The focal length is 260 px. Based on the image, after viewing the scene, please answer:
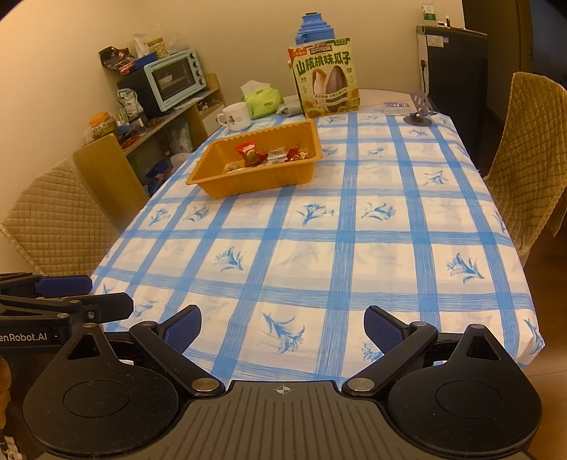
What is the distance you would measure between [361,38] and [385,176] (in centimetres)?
112.4

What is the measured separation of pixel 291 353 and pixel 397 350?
0.798 ft

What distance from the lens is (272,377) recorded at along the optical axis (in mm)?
276

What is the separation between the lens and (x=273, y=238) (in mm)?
432

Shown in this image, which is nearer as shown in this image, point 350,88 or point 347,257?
point 347,257

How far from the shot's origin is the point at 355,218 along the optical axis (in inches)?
16.68

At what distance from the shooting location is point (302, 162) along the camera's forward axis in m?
0.460

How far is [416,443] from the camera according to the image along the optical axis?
0.036 metres

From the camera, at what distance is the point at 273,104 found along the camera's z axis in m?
0.878

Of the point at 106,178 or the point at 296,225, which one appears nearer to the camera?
the point at 296,225

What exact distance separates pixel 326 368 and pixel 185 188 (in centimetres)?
54.8

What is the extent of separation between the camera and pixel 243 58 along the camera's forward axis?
4.289ft

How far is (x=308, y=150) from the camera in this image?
2.021 ft

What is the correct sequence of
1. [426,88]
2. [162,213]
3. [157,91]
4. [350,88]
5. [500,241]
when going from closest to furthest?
1. [500,241]
2. [162,213]
3. [350,88]
4. [426,88]
5. [157,91]

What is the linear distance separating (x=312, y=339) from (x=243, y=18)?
163.9 centimetres

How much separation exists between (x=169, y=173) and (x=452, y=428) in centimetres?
149.6

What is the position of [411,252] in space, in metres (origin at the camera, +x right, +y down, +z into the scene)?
(0.185, 0.011, 0.351)

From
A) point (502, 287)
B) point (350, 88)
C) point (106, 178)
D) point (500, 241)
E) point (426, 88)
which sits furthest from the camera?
point (106, 178)

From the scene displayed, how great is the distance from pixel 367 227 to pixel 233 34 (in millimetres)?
1506

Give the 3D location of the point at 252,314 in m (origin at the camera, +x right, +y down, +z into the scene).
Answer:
(-0.040, 0.092, 0.341)

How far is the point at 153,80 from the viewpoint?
1072 millimetres

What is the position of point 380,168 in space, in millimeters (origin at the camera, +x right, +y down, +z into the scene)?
(203, -160, 510)

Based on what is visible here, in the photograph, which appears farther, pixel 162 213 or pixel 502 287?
pixel 162 213
